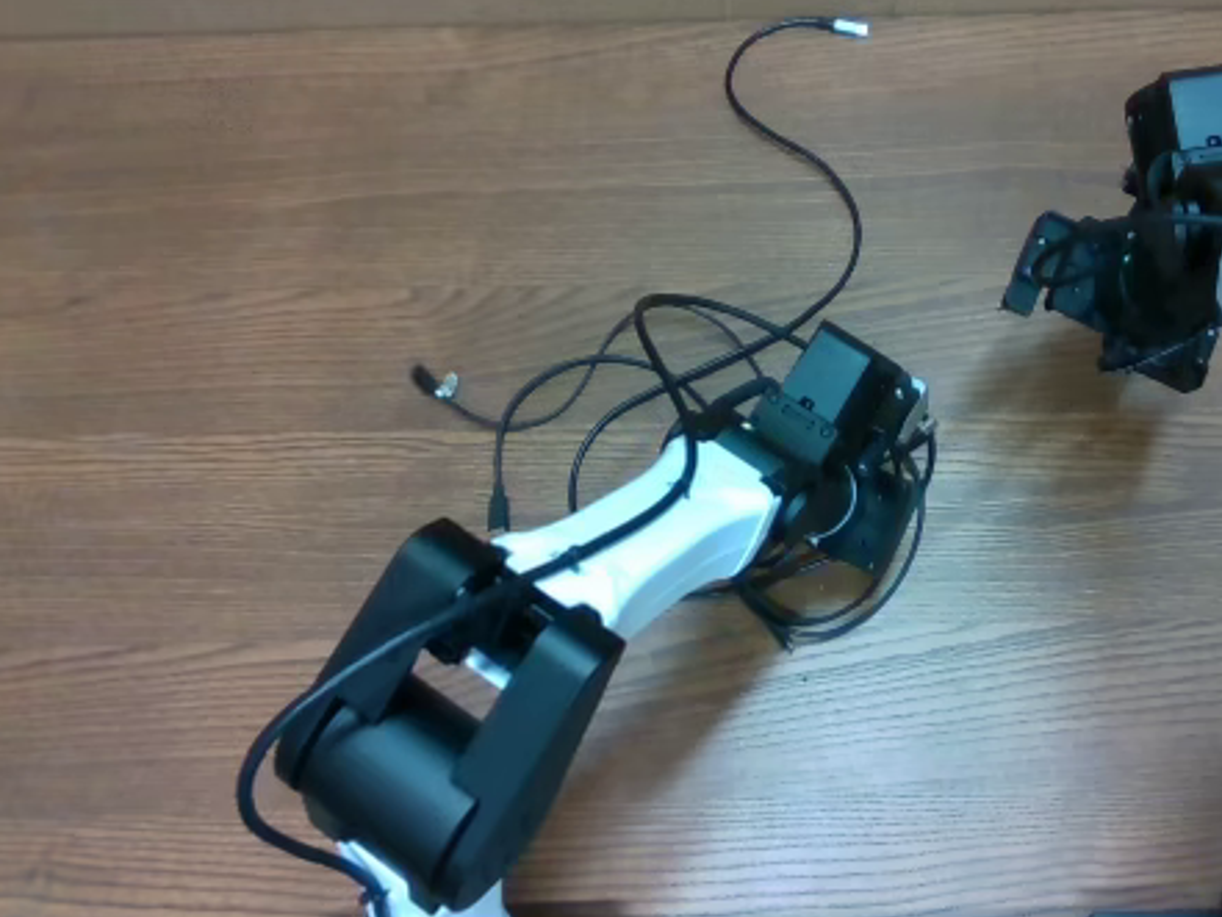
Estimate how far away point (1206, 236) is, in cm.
63.1
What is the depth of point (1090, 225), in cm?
80.2
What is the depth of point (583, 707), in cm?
47.1
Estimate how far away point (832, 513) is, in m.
0.776
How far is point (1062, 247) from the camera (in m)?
0.818
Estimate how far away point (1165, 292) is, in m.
0.725
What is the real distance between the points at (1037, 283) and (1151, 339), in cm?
8.0
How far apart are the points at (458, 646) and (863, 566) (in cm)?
35.2
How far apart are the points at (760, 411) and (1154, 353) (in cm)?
26.2
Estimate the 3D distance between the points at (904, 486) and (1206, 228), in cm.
26.2
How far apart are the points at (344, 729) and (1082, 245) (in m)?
0.533
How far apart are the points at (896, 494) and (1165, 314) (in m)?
0.199
